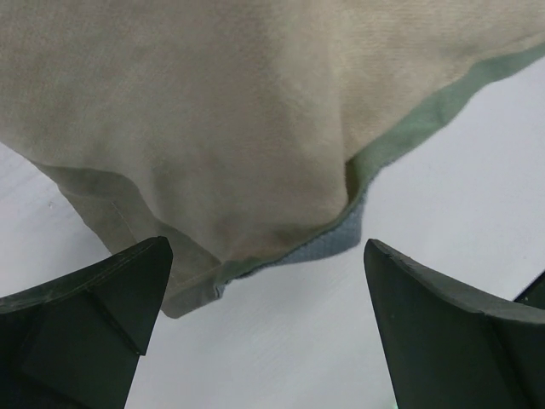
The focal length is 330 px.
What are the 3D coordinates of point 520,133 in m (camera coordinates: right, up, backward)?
(0.195, 0.059, -0.262)

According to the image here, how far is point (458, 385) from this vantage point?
7.2 cm

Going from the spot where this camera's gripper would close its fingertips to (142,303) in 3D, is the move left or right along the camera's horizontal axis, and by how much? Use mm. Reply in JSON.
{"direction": "left", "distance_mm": 44}

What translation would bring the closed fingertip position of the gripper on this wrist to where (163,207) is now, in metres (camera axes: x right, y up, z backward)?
(-0.050, 0.016, -0.011)

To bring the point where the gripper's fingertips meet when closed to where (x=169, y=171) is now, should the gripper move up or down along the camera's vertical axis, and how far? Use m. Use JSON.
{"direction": "up", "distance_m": 0.032}

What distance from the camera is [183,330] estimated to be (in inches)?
8.43

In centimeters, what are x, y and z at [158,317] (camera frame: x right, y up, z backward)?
(-7.3, -6.8, -20.7)

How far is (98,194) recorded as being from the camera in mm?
162

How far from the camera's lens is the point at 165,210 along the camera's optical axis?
0.531 ft

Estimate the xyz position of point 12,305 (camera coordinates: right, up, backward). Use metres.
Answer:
(-0.057, -0.021, -0.071)

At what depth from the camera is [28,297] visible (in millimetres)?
78

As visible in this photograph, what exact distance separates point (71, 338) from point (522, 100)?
0.318 metres

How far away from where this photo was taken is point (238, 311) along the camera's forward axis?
0.731 ft

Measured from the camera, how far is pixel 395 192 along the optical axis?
0.238 m

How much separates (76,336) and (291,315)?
17.2 centimetres

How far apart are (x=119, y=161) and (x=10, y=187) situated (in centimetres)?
7.0

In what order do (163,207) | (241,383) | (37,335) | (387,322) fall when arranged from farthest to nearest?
(241,383) → (163,207) → (387,322) → (37,335)

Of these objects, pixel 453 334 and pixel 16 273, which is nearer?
pixel 453 334

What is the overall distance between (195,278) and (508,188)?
10.17 inches

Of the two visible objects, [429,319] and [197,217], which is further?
[197,217]

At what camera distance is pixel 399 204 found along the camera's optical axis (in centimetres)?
24.2

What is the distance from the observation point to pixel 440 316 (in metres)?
0.079

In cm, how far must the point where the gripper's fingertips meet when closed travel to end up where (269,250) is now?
1.9

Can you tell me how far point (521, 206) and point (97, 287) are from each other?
0.323 m

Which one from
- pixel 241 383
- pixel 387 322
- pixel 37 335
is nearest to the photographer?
pixel 37 335

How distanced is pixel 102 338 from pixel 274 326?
6.13 inches

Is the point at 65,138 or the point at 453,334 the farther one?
the point at 65,138
